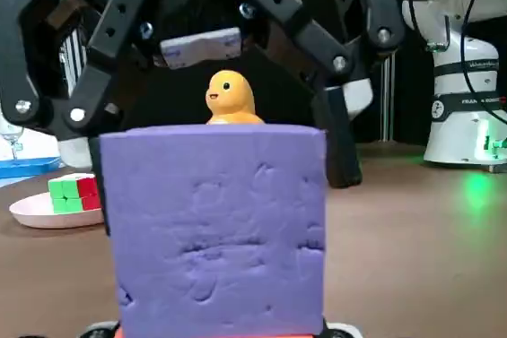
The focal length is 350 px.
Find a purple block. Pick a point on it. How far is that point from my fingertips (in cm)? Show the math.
Where the fingertips would meet: at (230, 299), depth ~ 15.6 cm
Purple block: at (216, 206), depth ~ 9.5 cm
Ahead = object depth - fingertip depth = 9.5 - 15.6 = -6.1 cm
Right of the fingertips ~ -0.1 cm
Down from the fingertips ~ -4.5 cm
Straight-line distance = sqrt(ahead**2 + right**2 + down**2) = sqrt((-6.1)**2 + (-0.1)**2 + (-4.5)**2) = 7.6 cm
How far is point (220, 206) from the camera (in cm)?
9.5
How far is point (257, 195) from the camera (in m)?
0.095
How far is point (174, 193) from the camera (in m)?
0.095
